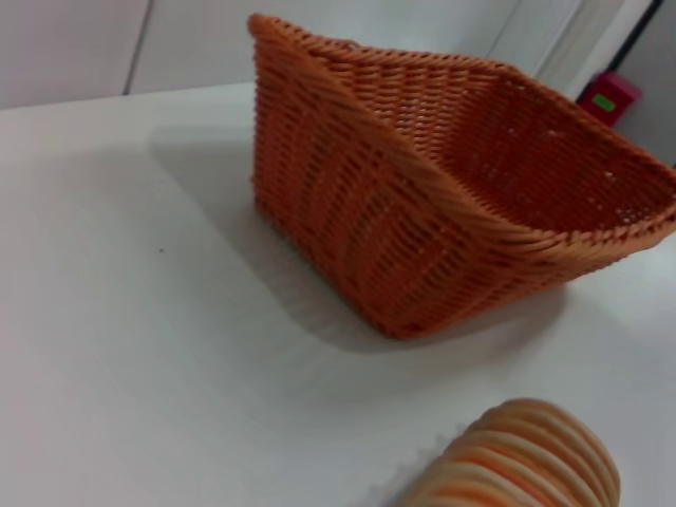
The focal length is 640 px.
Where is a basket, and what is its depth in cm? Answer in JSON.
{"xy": [349, 211], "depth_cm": 30.1}
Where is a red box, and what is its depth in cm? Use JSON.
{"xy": [607, 97], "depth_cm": 249.5}
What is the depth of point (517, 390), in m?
0.335
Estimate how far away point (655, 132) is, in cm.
248.6
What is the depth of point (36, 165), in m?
0.318
